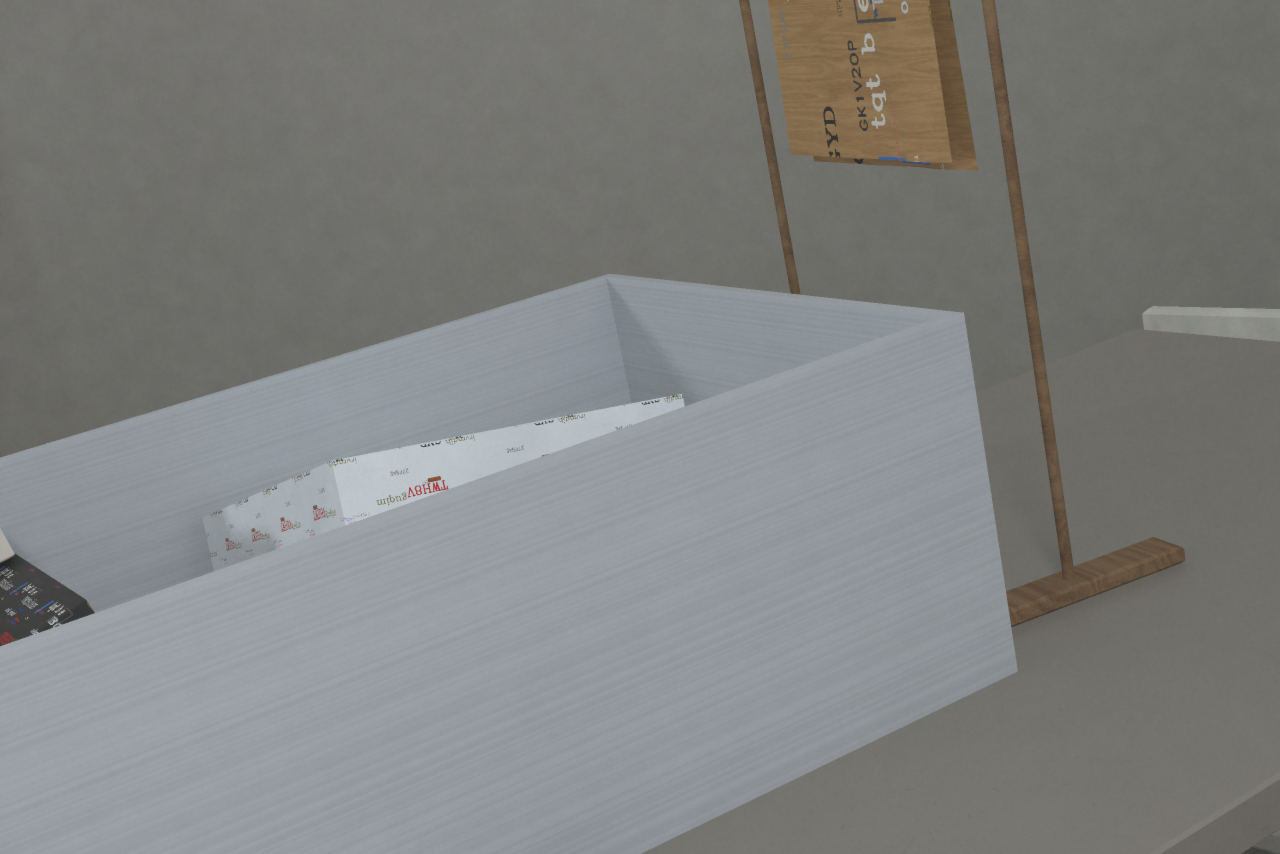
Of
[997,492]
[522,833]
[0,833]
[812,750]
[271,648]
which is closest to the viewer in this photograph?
[0,833]

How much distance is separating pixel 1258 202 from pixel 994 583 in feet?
11.243

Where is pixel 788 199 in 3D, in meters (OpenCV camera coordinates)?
(0.354, -0.542, 4.214)

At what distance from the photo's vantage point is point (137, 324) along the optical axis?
4.381 metres

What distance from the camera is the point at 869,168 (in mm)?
4185

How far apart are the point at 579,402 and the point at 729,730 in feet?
1.409

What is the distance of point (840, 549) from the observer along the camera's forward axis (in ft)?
3.171

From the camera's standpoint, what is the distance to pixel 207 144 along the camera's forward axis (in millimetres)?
4250

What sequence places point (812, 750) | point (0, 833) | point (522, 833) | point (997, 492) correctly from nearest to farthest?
1. point (0, 833)
2. point (522, 833)
3. point (812, 750)
4. point (997, 492)

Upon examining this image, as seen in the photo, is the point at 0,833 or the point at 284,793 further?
the point at 284,793

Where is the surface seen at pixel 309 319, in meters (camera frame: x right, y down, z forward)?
(-0.813, -0.264, 4.355)

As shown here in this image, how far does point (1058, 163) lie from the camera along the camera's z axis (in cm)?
415.9

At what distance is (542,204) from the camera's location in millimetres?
4248

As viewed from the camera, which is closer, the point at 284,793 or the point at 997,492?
the point at 284,793

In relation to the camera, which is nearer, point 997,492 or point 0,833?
point 0,833

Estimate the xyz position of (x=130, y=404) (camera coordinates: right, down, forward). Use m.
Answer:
(-1.278, -0.056, 4.439)

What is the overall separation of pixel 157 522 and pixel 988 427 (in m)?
0.712

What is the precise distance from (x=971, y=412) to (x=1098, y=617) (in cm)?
18.6

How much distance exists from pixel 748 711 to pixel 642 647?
80mm

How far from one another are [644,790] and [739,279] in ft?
11.170

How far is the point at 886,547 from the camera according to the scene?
983 mm

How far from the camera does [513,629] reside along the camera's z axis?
868 mm

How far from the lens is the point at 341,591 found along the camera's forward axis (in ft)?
2.688
